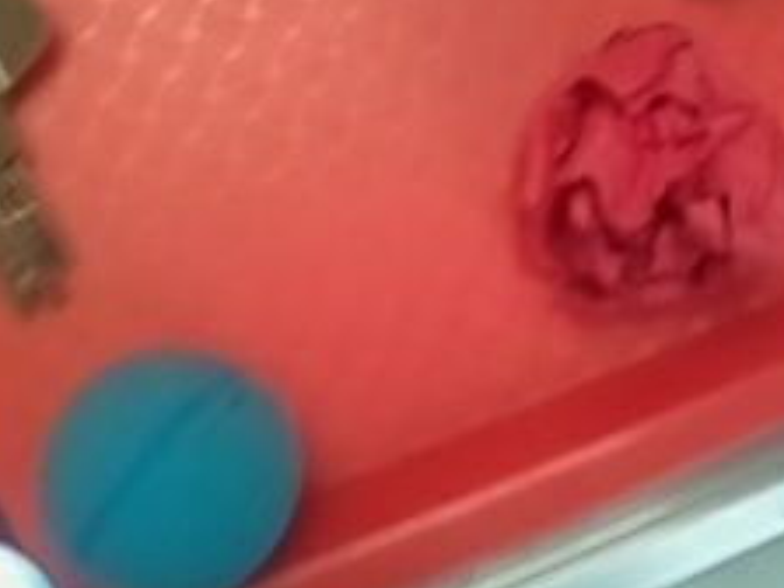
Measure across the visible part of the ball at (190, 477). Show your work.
True size: about 3.9 cm
Edges: (43, 477), (299, 477)
Size in the image = 299 - 43 = 256 px
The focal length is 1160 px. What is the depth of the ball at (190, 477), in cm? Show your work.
Depth = focal length * true size / size in the image = 1160 * 3.9 / 256 = 17.7 cm
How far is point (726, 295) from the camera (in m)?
0.216
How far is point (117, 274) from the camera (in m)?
0.205
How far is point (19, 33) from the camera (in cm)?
20.3
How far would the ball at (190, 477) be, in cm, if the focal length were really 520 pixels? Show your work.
Depth = focal length * true size / size in the image = 520 * 3.9 / 256 = 7.9 cm
